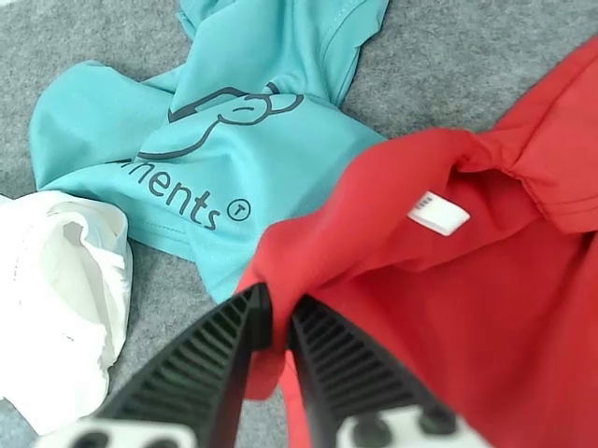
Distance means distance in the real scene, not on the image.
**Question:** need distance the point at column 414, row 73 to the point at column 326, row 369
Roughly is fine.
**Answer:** 21 centimeters

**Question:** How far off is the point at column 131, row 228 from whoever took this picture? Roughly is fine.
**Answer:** 25 centimeters

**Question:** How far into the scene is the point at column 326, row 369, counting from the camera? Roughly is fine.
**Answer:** 9 centimeters

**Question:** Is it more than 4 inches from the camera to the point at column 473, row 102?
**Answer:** yes

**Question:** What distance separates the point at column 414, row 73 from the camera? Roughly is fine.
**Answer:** 25 centimeters

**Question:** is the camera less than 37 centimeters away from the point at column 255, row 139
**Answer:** yes

